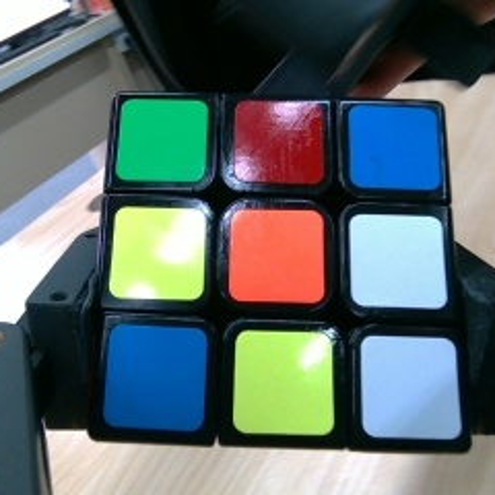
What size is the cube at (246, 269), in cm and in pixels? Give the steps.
Real size ≈ 6.1 cm
Edges: (99, 265), (454, 276)
Size in pixels = √((454 - 99)² + (276 - 265)²) = 355 px
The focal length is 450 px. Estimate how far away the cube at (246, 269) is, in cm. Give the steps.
Depth = focal length · real size / size in pixels = 450 · 6.1 / 355 = 7.7 cm
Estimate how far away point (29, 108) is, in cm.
160.0
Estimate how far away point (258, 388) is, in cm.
7.2
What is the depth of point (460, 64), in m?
0.144
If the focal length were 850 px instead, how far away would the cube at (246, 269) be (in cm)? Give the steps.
Depth = focal length · real size / size in pixels = 850 · 6.1 / 355 = 14.6 cm
